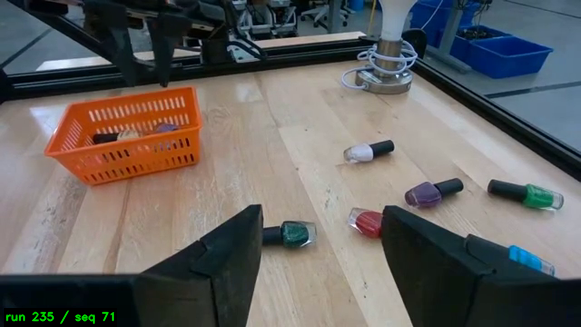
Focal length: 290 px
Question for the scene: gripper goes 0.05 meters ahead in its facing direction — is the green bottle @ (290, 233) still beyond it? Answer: yes
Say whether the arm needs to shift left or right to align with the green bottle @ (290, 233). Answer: left
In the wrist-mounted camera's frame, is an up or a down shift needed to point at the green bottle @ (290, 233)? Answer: down
